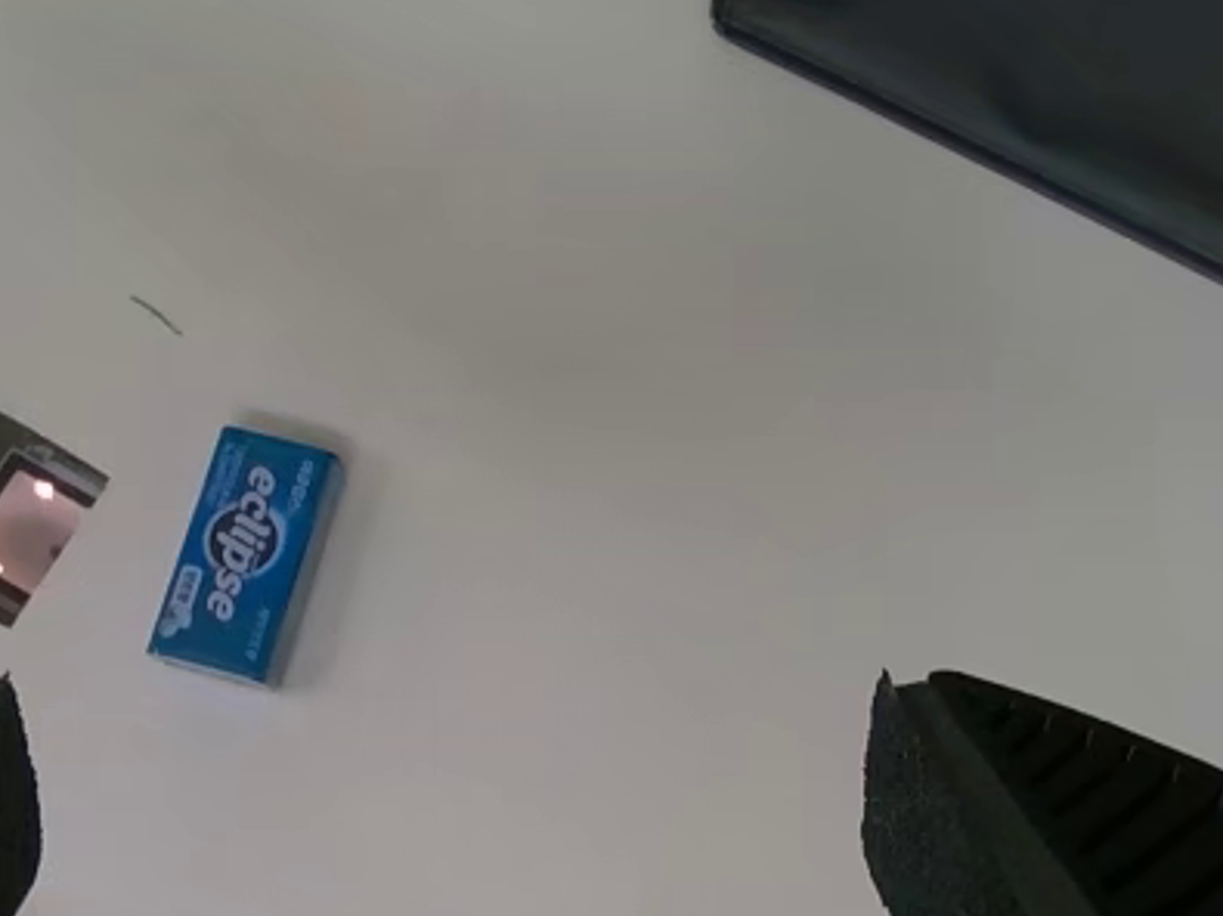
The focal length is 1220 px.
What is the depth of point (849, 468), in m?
0.41
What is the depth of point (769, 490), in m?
0.41
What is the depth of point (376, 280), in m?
0.42
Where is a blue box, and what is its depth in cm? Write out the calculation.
Pixel: (243, 574)
Endpoints: (210, 671), (287, 439)
Size in pixels = sqrt((287 - 210)^2 + (671 - 439)^2) = 244 px
Actual size ≈ 7.6 cm
Distance from the camera = focal length * actual size / size in pixels = 1220 * 7.6 / 244 = 38.0 cm
